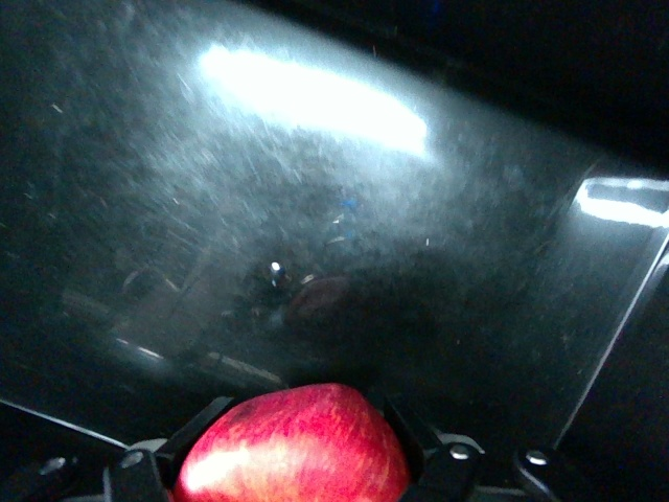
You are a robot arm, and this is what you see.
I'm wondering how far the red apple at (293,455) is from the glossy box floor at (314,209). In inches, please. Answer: 3.9 inches
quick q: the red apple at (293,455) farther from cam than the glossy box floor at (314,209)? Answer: nope
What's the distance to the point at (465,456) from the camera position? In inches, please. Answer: 4.2 inches
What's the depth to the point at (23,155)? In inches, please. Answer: 6.8 inches
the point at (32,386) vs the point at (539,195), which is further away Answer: the point at (32,386)
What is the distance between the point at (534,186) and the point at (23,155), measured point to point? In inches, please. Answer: 8.5 inches
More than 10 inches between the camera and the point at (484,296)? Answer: nope
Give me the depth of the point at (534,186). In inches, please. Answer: 6.5 inches
